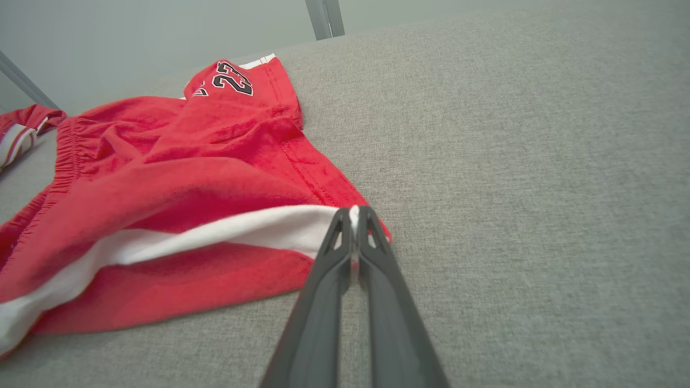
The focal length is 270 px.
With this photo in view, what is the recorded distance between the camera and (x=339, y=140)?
0.19 m

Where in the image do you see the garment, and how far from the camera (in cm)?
(178, 178), 13.0 cm

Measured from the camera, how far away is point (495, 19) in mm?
280

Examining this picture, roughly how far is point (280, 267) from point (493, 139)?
0.14 metres

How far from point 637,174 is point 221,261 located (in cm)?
21.5

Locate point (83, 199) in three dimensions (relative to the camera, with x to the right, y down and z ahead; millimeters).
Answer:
(-127, 3, 125)

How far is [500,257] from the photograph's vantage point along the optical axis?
119 millimetres

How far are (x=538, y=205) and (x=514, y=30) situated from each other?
0.700 feet

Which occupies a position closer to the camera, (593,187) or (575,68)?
(593,187)

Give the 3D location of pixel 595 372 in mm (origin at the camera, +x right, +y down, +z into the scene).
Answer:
(90, 65, 90)

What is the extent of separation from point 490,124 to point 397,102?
0.07 meters

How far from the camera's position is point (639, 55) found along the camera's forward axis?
0.618ft

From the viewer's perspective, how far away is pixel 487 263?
0.390 ft

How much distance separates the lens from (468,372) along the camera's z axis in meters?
0.10

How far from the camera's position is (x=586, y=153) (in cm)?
14.2

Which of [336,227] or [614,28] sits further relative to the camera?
[614,28]

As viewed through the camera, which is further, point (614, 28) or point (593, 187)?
point (614, 28)

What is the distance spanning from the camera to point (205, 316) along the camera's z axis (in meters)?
0.13
